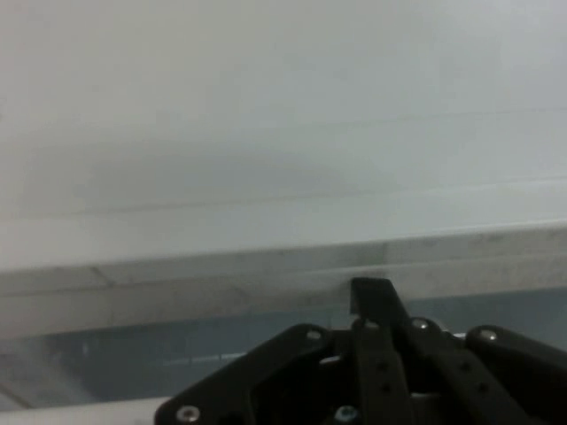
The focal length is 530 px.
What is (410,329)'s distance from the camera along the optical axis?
135 millimetres

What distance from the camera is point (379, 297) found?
6.19 inches

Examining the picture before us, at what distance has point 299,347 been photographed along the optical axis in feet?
0.41

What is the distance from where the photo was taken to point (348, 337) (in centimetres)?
13.5

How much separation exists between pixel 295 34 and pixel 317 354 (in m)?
0.15

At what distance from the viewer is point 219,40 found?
230mm

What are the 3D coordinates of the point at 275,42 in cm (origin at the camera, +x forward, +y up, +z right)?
(22.9, 7.2, -0.3)

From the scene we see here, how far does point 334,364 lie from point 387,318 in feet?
0.07

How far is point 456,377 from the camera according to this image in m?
0.11

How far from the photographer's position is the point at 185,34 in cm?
23.2

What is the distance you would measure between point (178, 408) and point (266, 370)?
22 mm

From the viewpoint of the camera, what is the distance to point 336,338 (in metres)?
0.14

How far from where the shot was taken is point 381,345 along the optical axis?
0.404 feet

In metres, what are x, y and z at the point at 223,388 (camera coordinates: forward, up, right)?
(0.109, -0.036, -0.012)

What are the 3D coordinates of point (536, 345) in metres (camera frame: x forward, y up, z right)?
(0.129, -0.032, 0.060)
